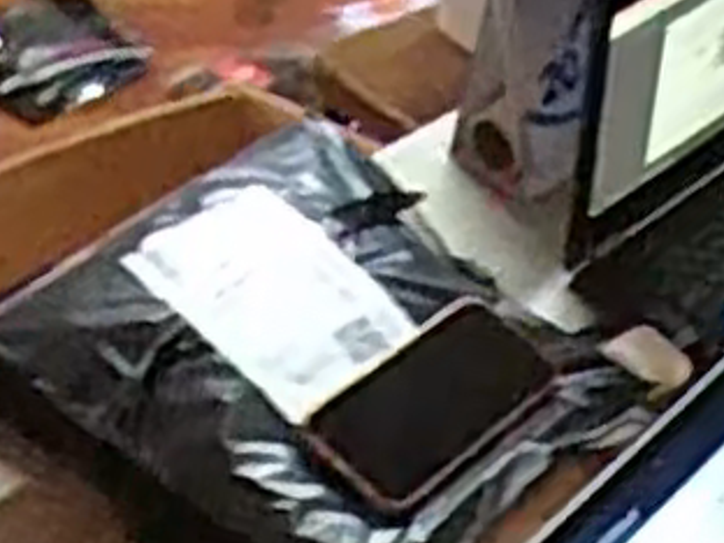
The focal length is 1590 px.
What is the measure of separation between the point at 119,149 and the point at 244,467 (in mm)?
921

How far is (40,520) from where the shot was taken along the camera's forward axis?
90.3 centimetres

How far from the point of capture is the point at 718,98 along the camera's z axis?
43.54 inches

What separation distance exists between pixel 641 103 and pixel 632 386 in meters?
0.206

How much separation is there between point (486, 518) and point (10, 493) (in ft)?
0.903

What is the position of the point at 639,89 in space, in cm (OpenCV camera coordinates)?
(17.8, -11.8, 101.4)

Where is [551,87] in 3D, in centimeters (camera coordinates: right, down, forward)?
(13.0, -12.7, 109.1)

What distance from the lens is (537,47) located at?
110.2 cm

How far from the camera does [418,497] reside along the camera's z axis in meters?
0.827

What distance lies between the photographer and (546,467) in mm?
847

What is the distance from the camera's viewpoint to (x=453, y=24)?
5.626ft

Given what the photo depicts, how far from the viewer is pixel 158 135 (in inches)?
67.18

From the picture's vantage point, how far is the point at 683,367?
981 mm

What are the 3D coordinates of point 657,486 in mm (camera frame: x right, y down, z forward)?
(137, 100, 729)

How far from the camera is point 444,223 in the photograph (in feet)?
3.504
